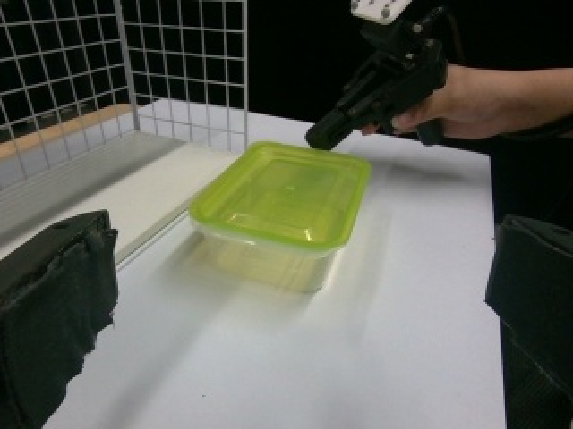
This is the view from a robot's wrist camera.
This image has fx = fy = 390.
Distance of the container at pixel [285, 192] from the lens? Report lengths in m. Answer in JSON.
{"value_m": 0.339}

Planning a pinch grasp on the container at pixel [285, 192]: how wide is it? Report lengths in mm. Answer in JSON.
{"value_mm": 115}

